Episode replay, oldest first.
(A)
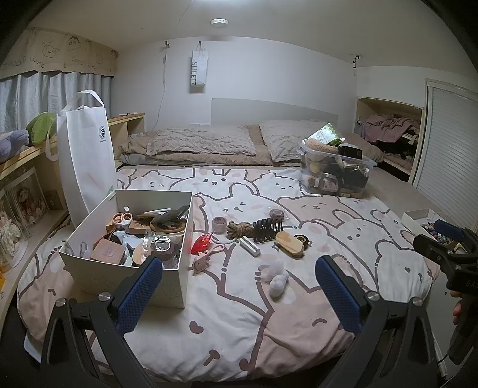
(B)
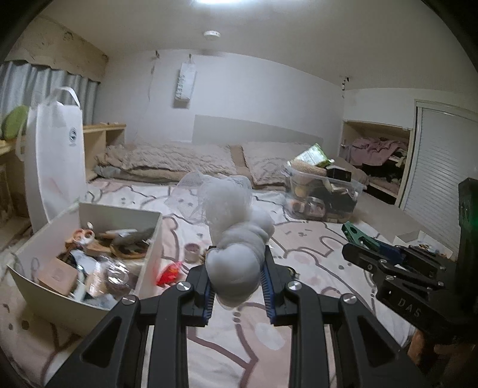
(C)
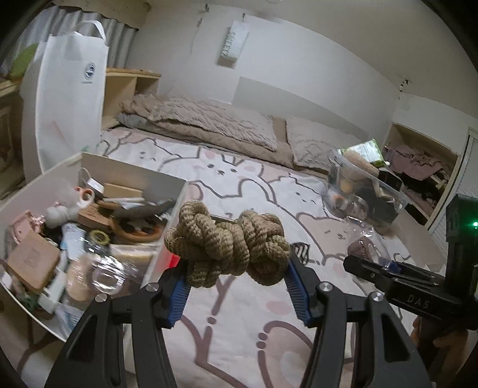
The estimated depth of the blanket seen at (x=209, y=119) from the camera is 0.826 metres.
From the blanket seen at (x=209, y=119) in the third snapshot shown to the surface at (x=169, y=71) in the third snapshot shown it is 0.651 metres.
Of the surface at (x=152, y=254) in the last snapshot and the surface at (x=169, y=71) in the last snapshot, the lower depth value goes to the surface at (x=152, y=254) in the last snapshot.
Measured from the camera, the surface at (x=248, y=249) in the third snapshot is 0.098 metres away.
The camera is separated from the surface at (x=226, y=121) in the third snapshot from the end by 1.364 metres.
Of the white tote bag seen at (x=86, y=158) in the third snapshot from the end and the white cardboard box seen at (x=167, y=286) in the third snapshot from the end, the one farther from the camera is the white tote bag.
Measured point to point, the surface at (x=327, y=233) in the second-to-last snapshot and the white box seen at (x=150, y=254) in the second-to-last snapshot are 0.633 metres apart.
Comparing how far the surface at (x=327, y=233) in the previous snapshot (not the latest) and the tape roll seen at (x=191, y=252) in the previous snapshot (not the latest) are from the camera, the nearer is the tape roll seen at (x=191, y=252) in the previous snapshot (not the latest).
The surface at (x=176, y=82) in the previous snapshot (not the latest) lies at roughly 1.110 metres from the camera.
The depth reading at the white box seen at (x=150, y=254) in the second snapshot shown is 0.272 metres.
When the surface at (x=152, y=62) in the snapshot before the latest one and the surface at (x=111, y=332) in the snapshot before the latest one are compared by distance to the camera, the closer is the surface at (x=111, y=332) in the snapshot before the latest one.
